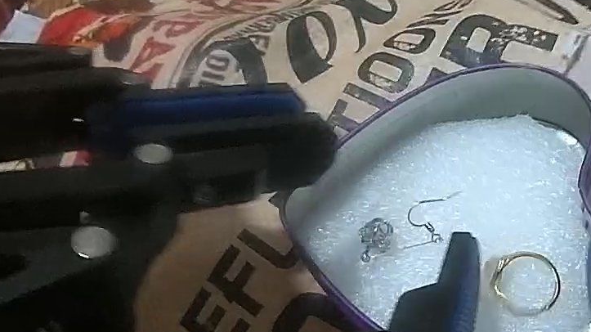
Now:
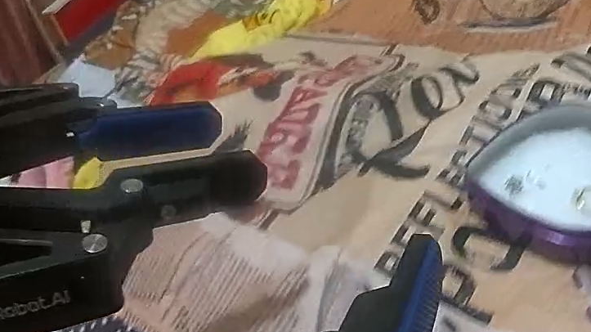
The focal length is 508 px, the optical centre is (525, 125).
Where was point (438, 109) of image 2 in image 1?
[325, 63]
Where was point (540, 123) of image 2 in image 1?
[451, 102]
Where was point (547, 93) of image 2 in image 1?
[479, 41]
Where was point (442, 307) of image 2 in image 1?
out of view
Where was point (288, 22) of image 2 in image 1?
out of view
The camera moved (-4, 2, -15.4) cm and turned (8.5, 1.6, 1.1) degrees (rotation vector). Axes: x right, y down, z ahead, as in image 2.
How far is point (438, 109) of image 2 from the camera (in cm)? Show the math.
Match in image 1: (325, 63)
Lens distortion: too large to triangulate
Estimated depth ≈ 39.3 cm
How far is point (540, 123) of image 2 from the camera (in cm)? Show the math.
Match in image 1: (451, 102)
Lens distortion: small
With the camera's turn undone = (451, 102) rotated by (-8.5, -1.6, -1.1) degrees = (436, 179)
Disparity in x = 436 − 540 = -104 px
Pixels from centre = 436 − 525 = -89 px
Depth = (focal length × move right − pixels from centre × move ahead) ÷ disparity = (508 × (-4) − (-89) × (-15.4)) ÷ (-104) = (-2032 − 1370.6) ÷ (-104) = -3402.6 ÷ (-104) = 32.7 cm
